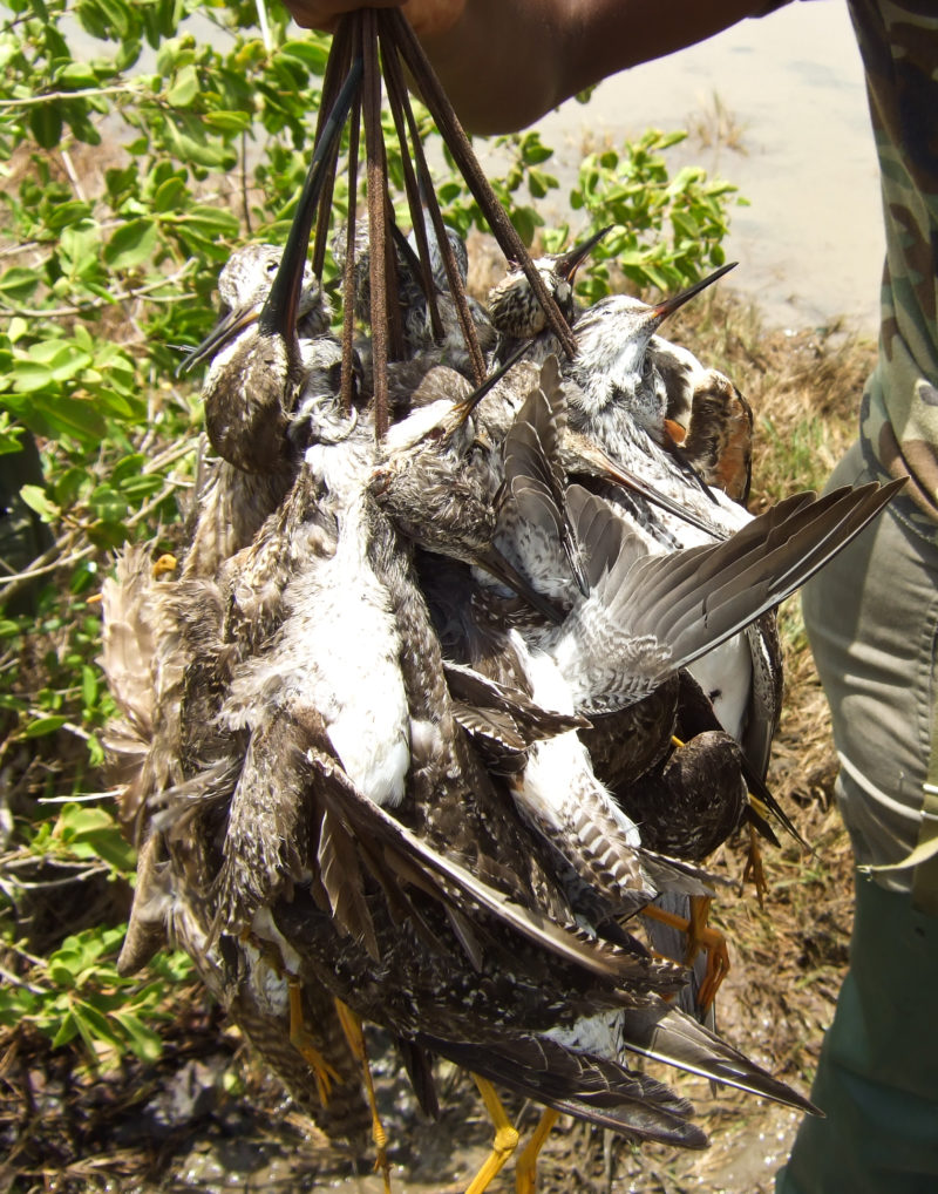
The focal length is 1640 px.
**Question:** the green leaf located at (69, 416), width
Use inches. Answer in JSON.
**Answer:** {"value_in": 0.6}

